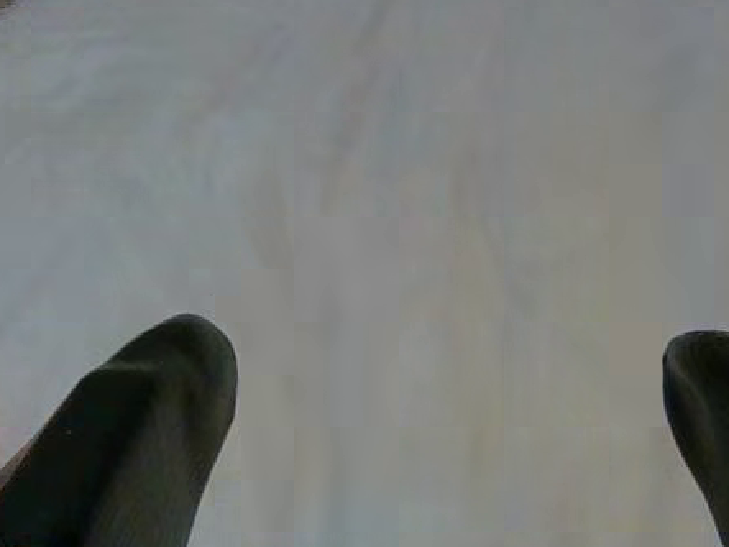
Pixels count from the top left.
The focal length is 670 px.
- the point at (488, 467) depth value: 10 inches
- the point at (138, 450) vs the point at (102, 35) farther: the point at (102, 35)
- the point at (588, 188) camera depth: 14 inches
